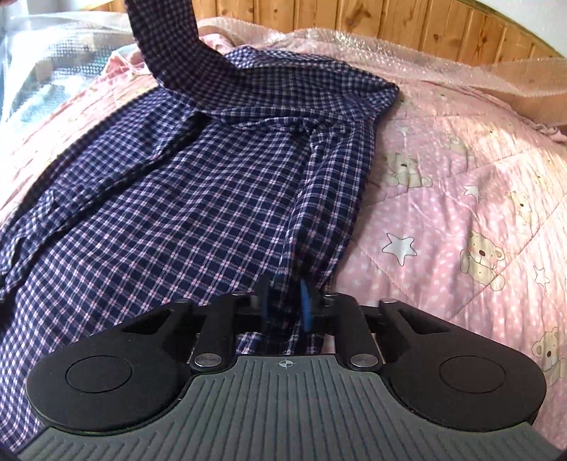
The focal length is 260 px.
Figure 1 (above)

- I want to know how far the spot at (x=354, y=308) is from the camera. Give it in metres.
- 0.086 m.
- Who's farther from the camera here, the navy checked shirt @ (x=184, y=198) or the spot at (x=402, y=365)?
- The navy checked shirt @ (x=184, y=198).
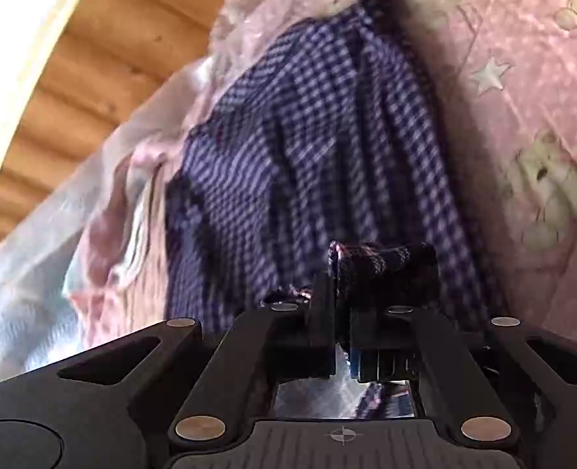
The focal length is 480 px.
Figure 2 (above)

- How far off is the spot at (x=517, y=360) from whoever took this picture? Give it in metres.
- 0.074 m.
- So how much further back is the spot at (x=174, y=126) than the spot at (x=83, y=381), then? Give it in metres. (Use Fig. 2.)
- 0.474 m.
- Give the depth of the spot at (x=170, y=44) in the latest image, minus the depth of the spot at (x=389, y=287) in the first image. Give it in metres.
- 0.315 m.
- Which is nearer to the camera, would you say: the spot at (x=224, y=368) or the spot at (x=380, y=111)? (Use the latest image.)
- The spot at (x=224, y=368).
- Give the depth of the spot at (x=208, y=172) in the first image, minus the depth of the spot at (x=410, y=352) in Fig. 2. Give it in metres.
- 0.142 m.
